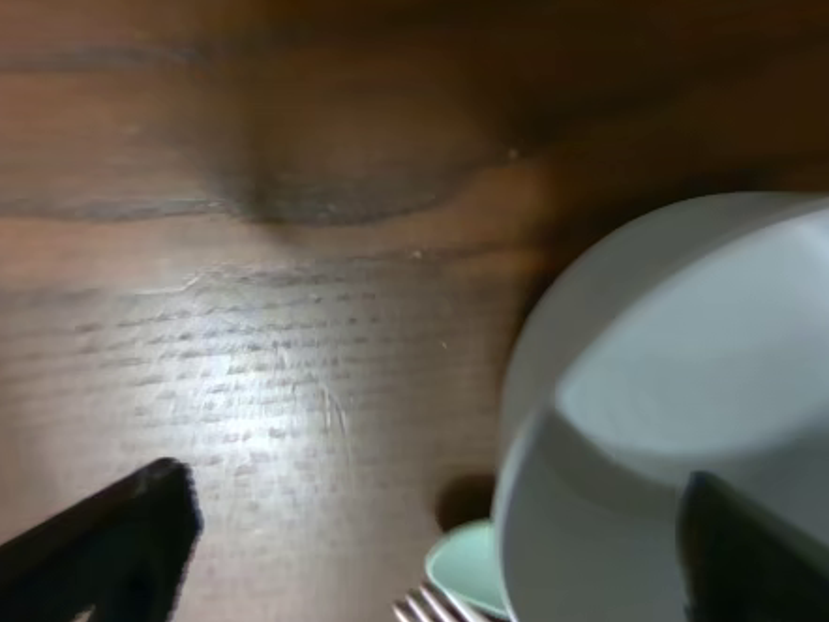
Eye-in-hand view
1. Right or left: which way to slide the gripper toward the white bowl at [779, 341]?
Horizontally, the white bowl at [779, 341] is offset from the gripper to the right.
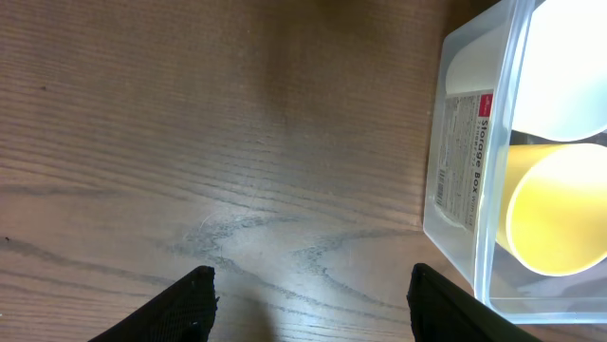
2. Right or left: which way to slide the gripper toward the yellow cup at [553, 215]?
Horizontally, the yellow cup at [553, 215] is offset from the gripper to the right.
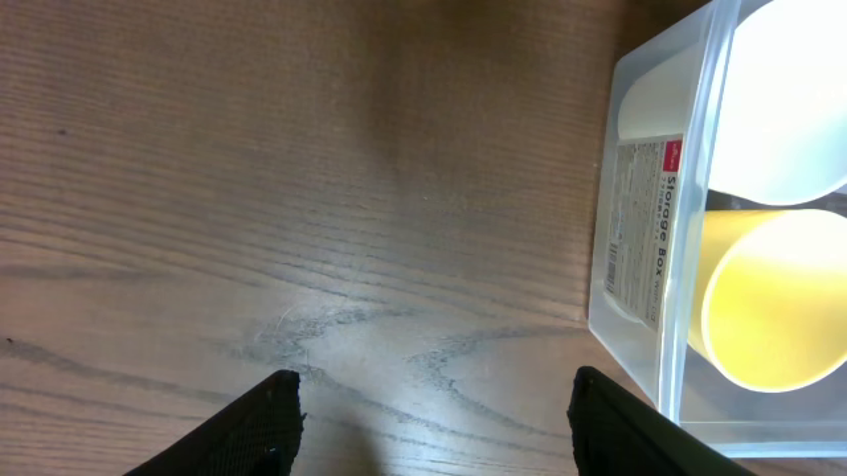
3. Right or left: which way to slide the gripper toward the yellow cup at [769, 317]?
Horizontally, the yellow cup at [769, 317] is offset from the gripper to the right.
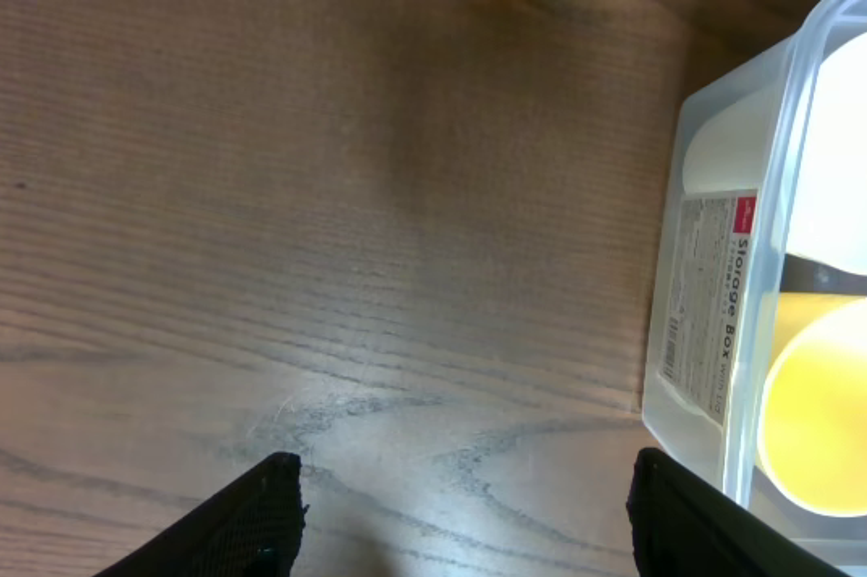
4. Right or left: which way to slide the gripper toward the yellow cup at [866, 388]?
Horizontally, the yellow cup at [866, 388] is offset from the gripper to the right.
